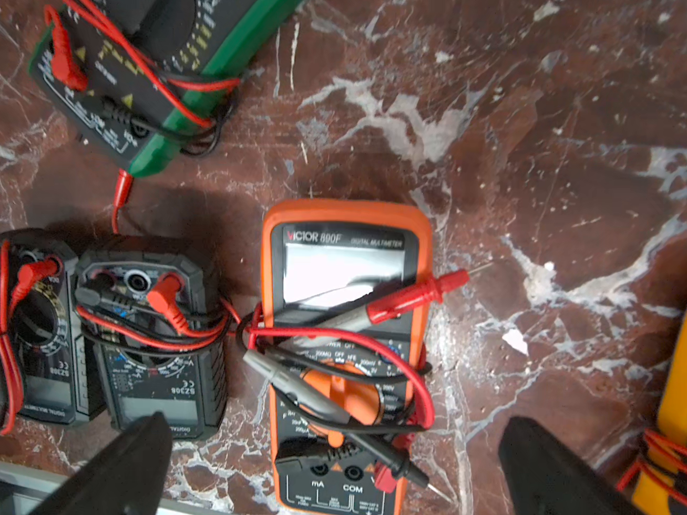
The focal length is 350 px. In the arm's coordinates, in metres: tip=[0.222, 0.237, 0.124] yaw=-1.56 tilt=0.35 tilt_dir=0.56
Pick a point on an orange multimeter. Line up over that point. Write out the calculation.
Orange multimeter: at (346, 251)
Where the gripper would land: (357, 339)
Gap right in the picture ≈ -0.009 m
Gap up in the picture ≈ 0.028 m
Picture right, in the arm's axes = (cos(yaw), sin(yaw)) = (cos(-1.56), sin(-1.56)) = (0.011, -1.000)
Picture up, in the arm's axes = (-sin(yaw), cos(yaw)) = (1.000, 0.011)
Move = gap right · picture right + gap up · picture up = -0.009 · (0.011, -1.000) + 0.028 · (1.000, 0.011) = (0.028, 0.009) m
Target = tip + move = (0.222, 0.237) + (0.028, 0.009) = (0.250, 0.246) m
Length of the move = √(0.028² + 0.009²) = 0.029 m
Lined up to begin with (within 0.02 m)? 0.029 ≥ 0.02, so no
